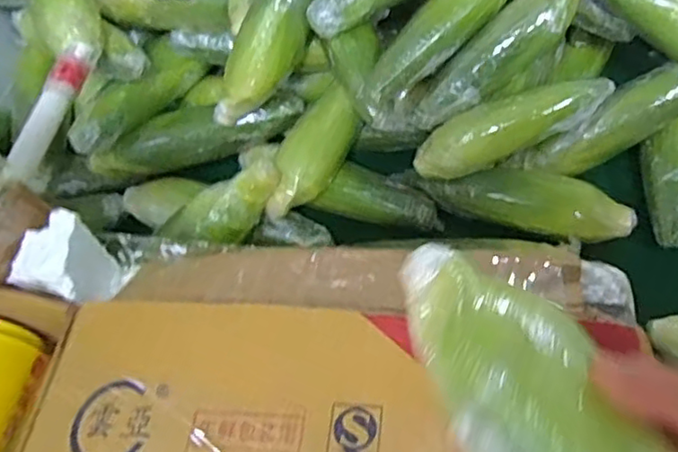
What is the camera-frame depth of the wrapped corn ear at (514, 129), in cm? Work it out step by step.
Edge pixels: (415, 169), (609, 80)
Physical size across the view ≈ 22.6 cm
Apparent size = sqrt((609 - 415)^2 + (169 - 80)^2) = 213 px
Focal length ≈ 620 px
Distance from the camera = focal length * physical size / apparent size = 620 * 22.6 / 213 = 65.8 cm
